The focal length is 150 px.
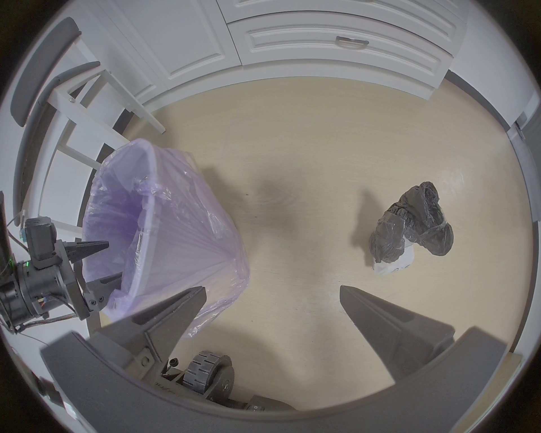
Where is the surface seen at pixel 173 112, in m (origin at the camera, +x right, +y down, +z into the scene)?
(-0.480, -0.514, 0.542)

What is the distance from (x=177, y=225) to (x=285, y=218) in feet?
0.783

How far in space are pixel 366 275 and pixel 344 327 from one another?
12.2 cm

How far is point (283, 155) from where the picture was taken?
0.363 m

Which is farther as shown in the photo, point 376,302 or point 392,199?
point 392,199

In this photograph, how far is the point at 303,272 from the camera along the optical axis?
0.956 feet

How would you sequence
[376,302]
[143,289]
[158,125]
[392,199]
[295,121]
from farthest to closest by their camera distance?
1. [158,125]
2. [295,121]
3. [392,199]
4. [143,289]
5. [376,302]

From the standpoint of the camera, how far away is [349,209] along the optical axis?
302 mm

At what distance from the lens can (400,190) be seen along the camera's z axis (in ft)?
0.931

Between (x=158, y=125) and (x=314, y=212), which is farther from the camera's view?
(x=158, y=125)

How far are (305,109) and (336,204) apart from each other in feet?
1.055

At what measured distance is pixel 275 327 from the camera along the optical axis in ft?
0.894

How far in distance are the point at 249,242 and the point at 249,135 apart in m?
0.310

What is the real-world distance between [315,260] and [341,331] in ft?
0.561

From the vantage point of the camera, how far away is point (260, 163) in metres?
0.371

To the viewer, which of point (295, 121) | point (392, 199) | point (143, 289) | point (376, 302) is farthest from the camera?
point (295, 121)

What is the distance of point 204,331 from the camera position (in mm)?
295

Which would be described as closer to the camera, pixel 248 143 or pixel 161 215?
pixel 161 215

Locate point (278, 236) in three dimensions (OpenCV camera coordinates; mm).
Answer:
(19, 44, 319)

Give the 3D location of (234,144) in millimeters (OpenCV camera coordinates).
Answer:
(-108, -217, 404)

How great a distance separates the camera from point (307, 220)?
315 mm

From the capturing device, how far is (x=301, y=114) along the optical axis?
387 mm

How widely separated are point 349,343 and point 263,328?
0.644ft
